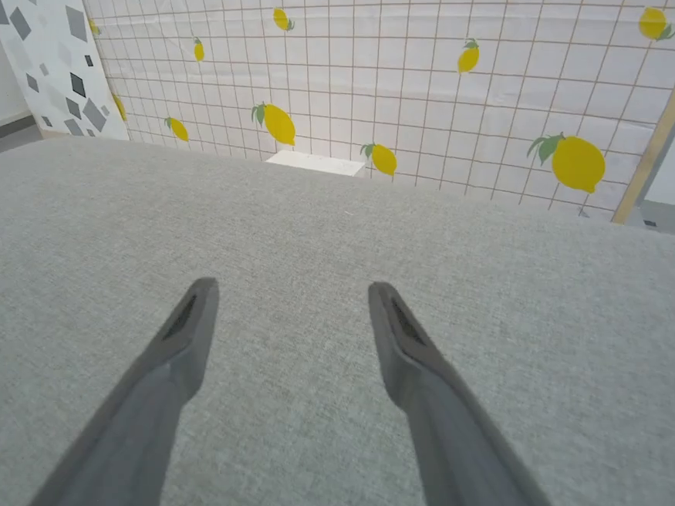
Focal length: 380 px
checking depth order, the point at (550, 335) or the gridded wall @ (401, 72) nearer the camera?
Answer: point at (550, 335)
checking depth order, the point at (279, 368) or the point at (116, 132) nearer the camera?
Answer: point at (279, 368)
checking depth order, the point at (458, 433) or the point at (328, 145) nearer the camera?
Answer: point at (458, 433)
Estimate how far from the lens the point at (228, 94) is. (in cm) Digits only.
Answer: 88.7
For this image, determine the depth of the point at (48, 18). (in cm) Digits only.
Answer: 96.3
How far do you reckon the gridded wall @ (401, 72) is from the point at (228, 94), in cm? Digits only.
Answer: 41.3
